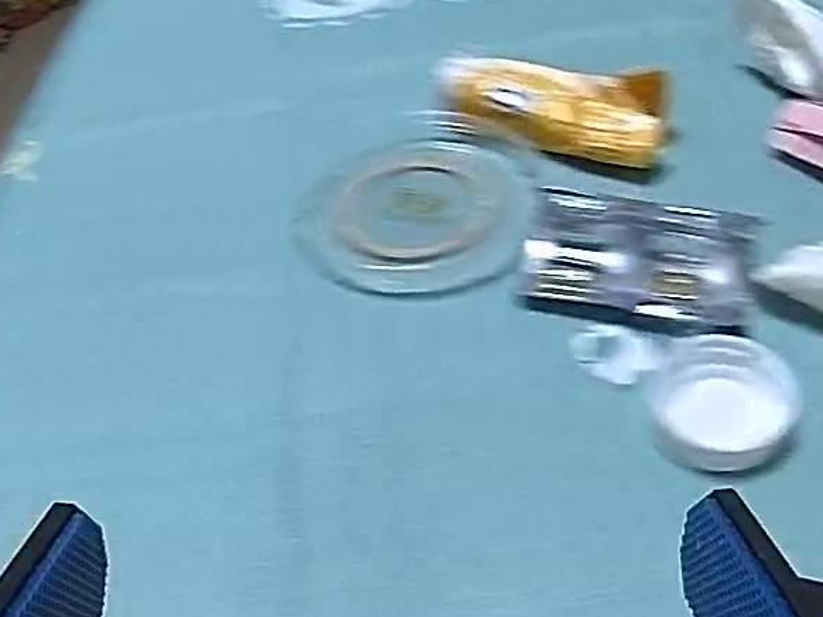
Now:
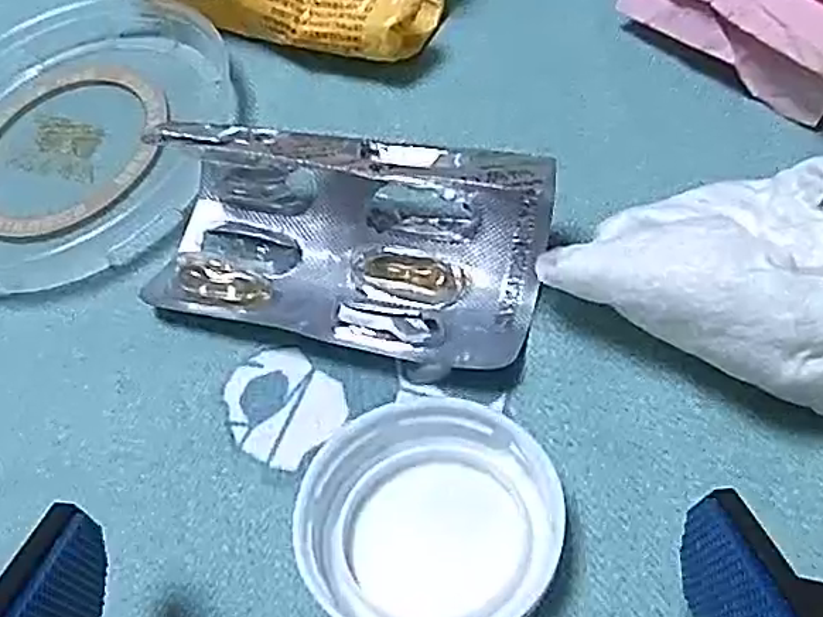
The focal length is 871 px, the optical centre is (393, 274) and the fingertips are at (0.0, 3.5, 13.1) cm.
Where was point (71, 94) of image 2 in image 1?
[408, 174]
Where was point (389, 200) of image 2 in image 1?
[658, 241]
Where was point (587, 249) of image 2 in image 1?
[776, 265]
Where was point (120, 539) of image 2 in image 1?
[526, 427]
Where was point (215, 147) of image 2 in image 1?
[544, 210]
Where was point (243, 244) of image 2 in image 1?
[568, 266]
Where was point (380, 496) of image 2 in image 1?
[691, 389]
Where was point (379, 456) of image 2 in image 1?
[689, 367]
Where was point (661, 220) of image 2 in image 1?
[815, 250]
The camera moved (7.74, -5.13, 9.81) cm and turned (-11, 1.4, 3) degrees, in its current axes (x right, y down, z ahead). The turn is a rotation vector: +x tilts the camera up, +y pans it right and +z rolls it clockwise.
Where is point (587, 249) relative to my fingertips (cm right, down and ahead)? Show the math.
Same point in image 1: (776, 265)
Lens distortion: too large to triangulate
Depth ≈ 13.9 cm
Right of the camera = (x - centre x) * depth / focal length = (587 - 393) * 13.9 / 871 = 3.1 cm
Down from the camera = (y - centre y) * depth / focal length = (249 - 274) * 13.9 / 871 = -0.4 cm
From the fingertips = (right, down, depth) - fingertips = (3.1, -0.4, 13.9) - (0.0, 3.5, 13.1) = (3.1, -3.9, 0.8) cm
Between the fingers? no
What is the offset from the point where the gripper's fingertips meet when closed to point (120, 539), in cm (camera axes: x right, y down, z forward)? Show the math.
Same point in image 1: (526, 427)
Lens distortion: large, but it has little effect on this depth
With the camera's turn undone = (526, 427) rotated by (11, -1.4, -3) degrees = (506, 252)
Parallax in x = 506 - 120 = 386 px
Pixels from centre = 506 - 393 = 113 px
Depth = (focal length * move right - pixels from centre * move ahead) / parallax = (871 * 7.74 - 113 * 9.81) / 386 = (6741.54 - 1108.53) / 386 = 5633.01 / 386 = 14.6 cm
Right of the camera ≈ -4.9 cm
Down from the camera ≈ 4.8 cm
From the fingertips = (right, down, depth) - fingertips = (-4.9, 4.8, 14.6) - (0.0, 3.5, 13.1) = (-4.9, 1.3, 1.5) cm
Between the fingers? maybe
